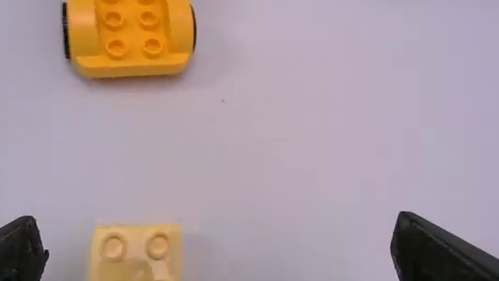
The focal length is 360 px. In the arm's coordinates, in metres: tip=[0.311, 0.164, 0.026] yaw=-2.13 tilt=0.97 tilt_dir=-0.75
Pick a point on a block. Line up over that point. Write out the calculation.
Block: at (136, 259)
Spot straight below the gripper: (186, 253)
Offset right in the picture ≈ -0.018 m
Offset up in the picture ≈ -0.002 m
Picture right, in the arm's axes = (cos(yaw), sin(yaw)) = (cos(-2.13), sin(-2.13)) = (-0.531, -0.848)
Picture up, in the arm's axes = (-sin(yaw), cos(yaw)) = (0.848, -0.531)
Move = offset right × picture right + offset up × picture up = -0.018 × (-0.531, -0.848) + (-0.002) × (0.848, -0.531) = (0.008, 0.016) m
Goal = tip + move = (0.311, 0.164) + (0.008, 0.016) = (0.319, 0.180) m
Distance to move = √(0.008² + 0.016²) = 0.018 m
Already lined up (within 0.02 m)? 0.018 < 0.02, so yes
